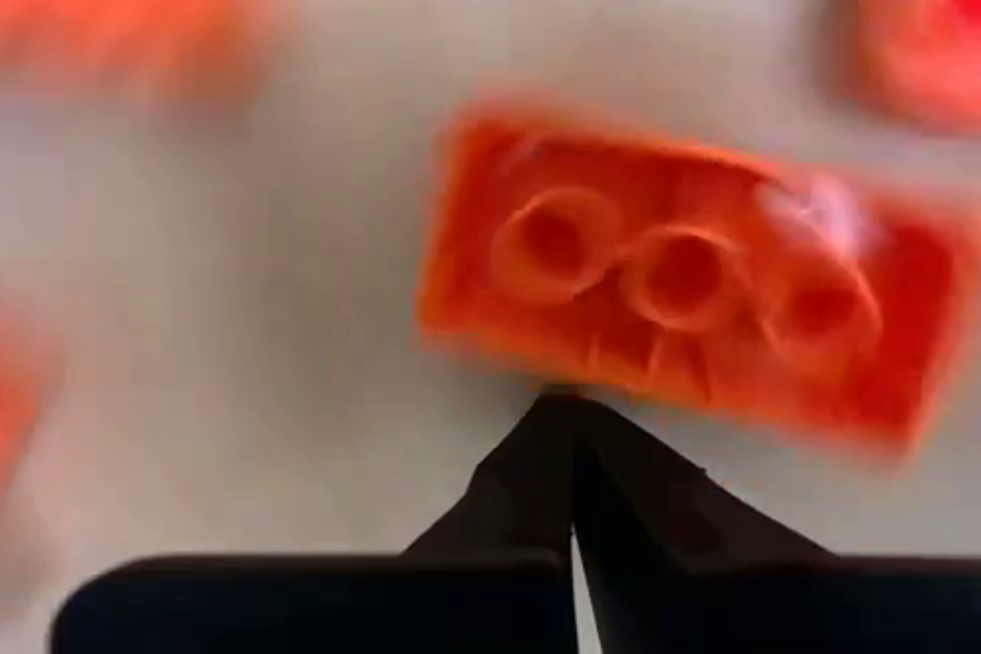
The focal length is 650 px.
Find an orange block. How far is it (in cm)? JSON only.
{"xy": [710, 278], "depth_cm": 9.2}
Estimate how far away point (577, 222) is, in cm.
9.2
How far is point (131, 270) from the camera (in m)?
0.106
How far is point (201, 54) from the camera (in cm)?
9.4
